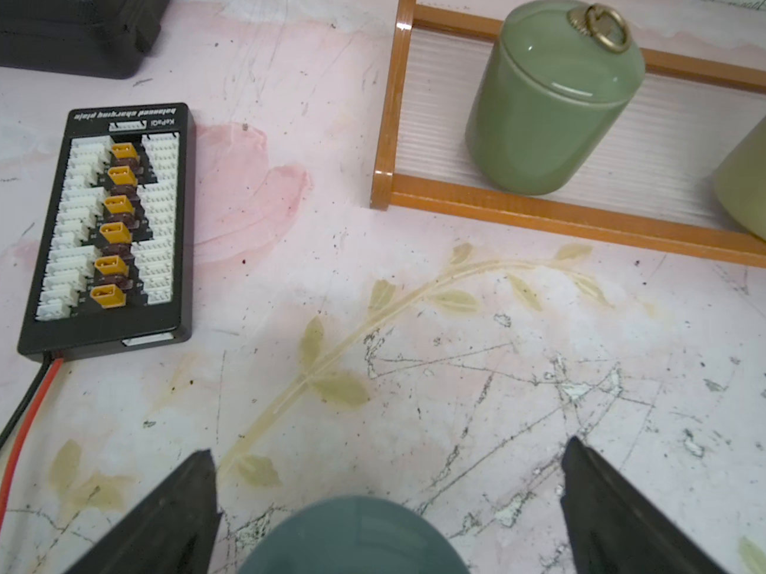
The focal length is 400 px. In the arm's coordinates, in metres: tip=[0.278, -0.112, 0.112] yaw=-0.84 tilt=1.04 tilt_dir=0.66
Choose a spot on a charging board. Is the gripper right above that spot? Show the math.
Charging board: at (112, 222)
Going straight down, the gripper lands at: (363, 495)
Offset right in the picture: about -0.138 m
Offset up in the picture: about 0.114 m
Picture right, in the arm's axes = (cos(yaw), sin(yaw)) = (cos(-0.84), sin(-0.84)) = (0.667, -0.745)
Picture up, in the arm's axes = (-sin(yaw), cos(yaw)) = (0.745, 0.667)
Move = offset right * picture right + offset up * picture up = -0.138 * (0.667, -0.745) + 0.114 * (0.745, 0.667) = (-0.007, 0.179) m
New position = tip + move = (0.278, -0.112) + (-0.007, 0.179) = (0.271, 0.067) m
Distance to move = sqrt((-0.007)^2 + 0.179^2) = 0.179 m
Lined up (within 0.02 m)? 0.179 >= 0.02, so no
